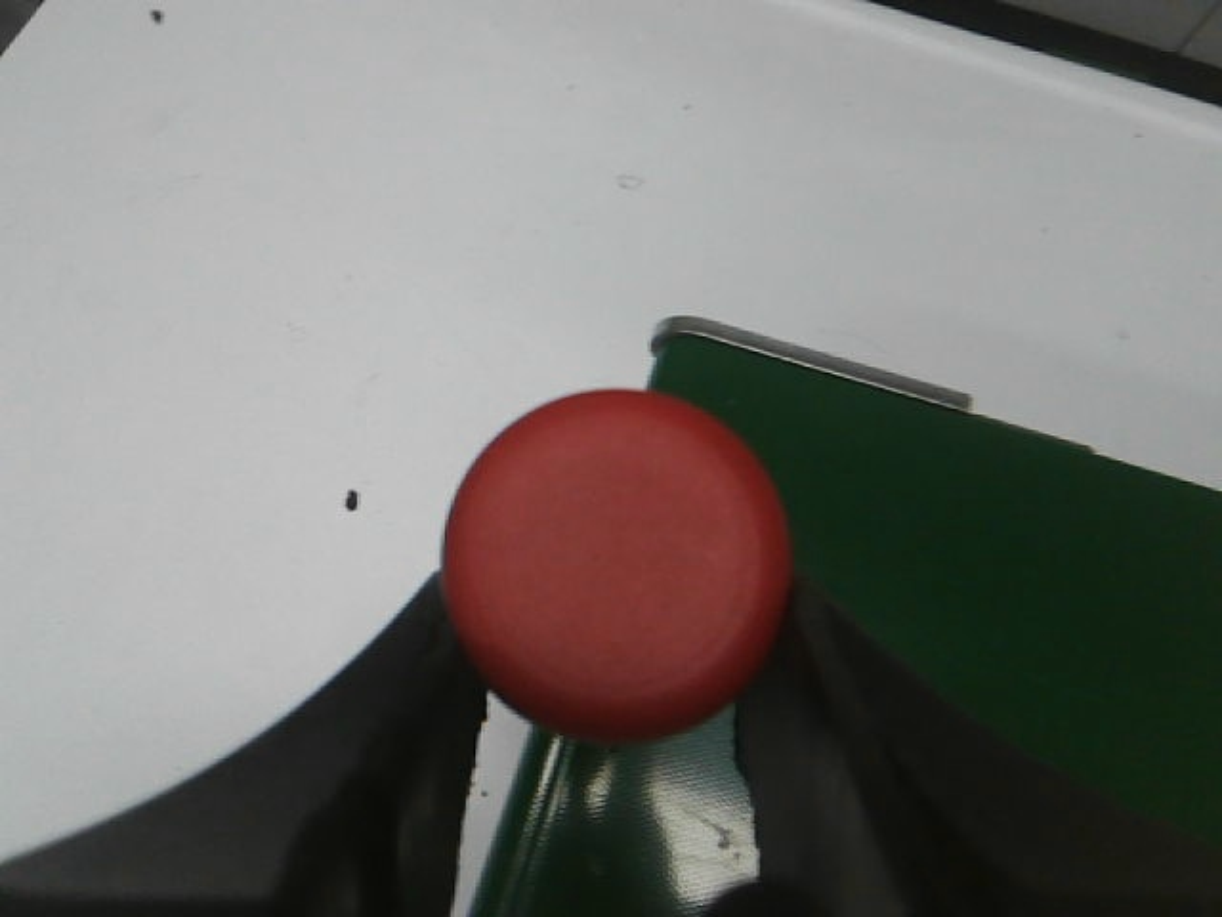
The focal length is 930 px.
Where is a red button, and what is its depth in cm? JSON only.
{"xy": [617, 568], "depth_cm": 10.2}
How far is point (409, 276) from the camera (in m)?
0.32
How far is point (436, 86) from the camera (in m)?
0.35
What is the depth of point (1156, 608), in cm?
21.9
